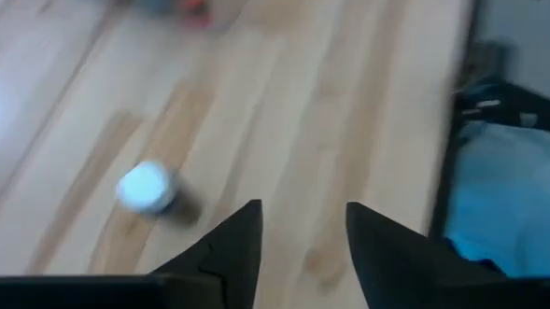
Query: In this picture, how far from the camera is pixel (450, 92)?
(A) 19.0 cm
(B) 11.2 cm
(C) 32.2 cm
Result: C
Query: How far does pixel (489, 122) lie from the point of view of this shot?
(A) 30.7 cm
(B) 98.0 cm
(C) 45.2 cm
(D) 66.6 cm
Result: A
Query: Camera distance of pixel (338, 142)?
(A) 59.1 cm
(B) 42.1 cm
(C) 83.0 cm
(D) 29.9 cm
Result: D
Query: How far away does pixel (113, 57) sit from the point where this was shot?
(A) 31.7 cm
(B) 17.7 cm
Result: A
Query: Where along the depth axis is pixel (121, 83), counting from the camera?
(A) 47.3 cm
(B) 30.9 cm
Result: B
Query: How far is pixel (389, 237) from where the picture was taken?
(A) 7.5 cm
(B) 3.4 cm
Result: A
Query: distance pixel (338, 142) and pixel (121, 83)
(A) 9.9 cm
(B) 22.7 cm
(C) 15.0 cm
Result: B
